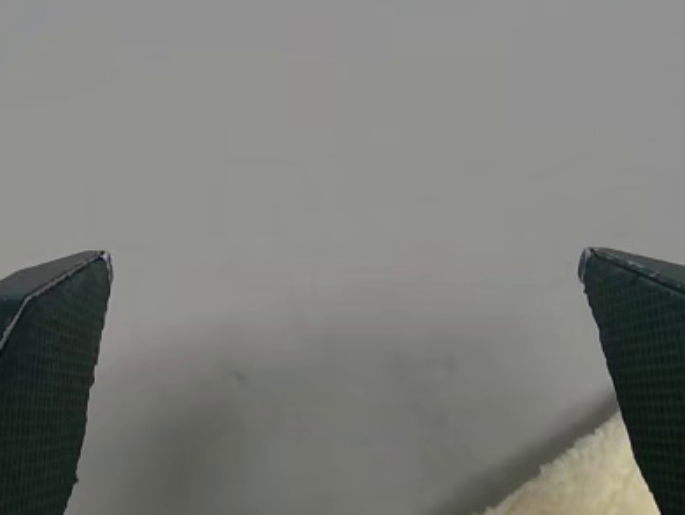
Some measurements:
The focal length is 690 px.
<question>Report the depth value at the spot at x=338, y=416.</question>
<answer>In camera coordinates, the spot at x=338, y=416 has a depth of 16.4 cm.</answer>
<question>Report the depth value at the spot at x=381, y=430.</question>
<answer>In camera coordinates, the spot at x=381, y=430 has a depth of 16.2 cm.</answer>
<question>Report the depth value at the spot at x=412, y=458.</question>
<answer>In camera coordinates, the spot at x=412, y=458 has a depth of 15.8 cm.</answer>
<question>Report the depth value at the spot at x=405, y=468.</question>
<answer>In camera coordinates, the spot at x=405, y=468 has a depth of 15.7 cm.</answer>
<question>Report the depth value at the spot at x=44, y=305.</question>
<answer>In camera coordinates, the spot at x=44, y=305 has a depth of 7.7 cm.</answer>
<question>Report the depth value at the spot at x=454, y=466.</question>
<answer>In camera coordinates, the spot at x=454, y=466 has a depth of 15.7 cm.</answer>
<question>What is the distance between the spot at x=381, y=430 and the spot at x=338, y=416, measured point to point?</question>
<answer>Straight-line distance, the spot at x=381, y=430 to the spot at x=338, y=416: 1.0 cm.</answer>
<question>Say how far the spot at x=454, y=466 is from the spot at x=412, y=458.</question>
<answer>The spot at x=412, y=458 lies at a distance from the spot at x=454, y=466 of about 0.9 cm.</answer>
